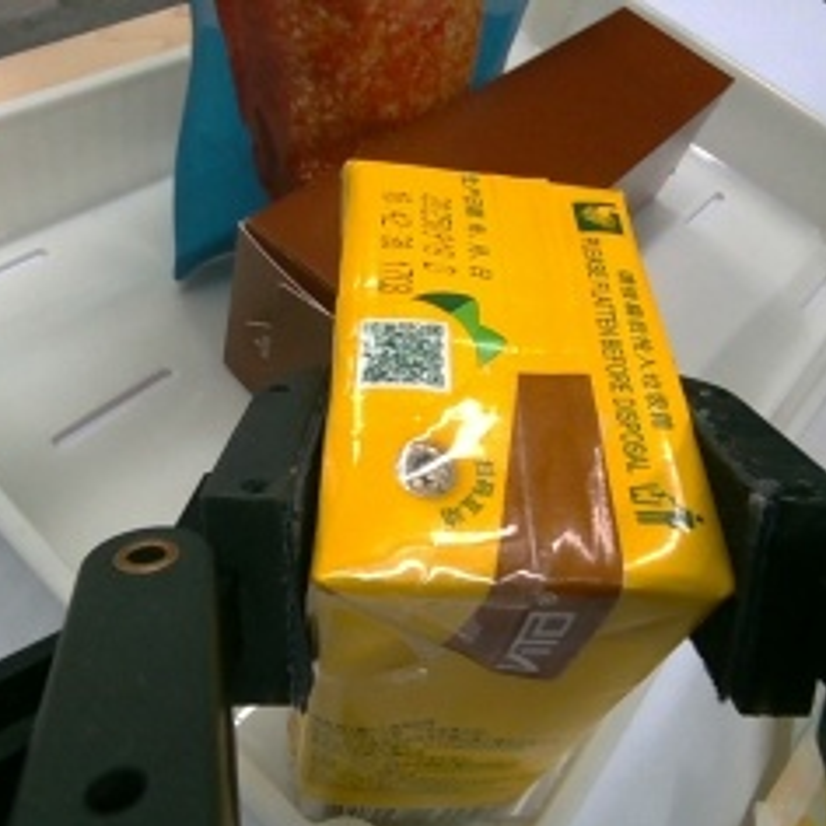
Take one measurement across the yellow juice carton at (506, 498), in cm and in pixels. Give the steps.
Actual size ~ 4.1 cm
Endpoints: (324, 483), (715, 517)
Apparent size = sqrt((715 - 324)**2 + (517 - 483)**2) = 392 px
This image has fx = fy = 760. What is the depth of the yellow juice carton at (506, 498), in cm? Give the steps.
Distance = focal length * actual size / apparent size = 760 * 4.1 / 392 = 7.9 cm
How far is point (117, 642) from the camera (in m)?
0.06
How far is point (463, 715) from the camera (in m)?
0.10
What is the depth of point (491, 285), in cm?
9.7
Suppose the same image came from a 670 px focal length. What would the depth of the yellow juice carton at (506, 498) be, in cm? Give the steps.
Distance = focal length * actual size / apparent size = 670 * 4.1 / 392 = 7.0 cm
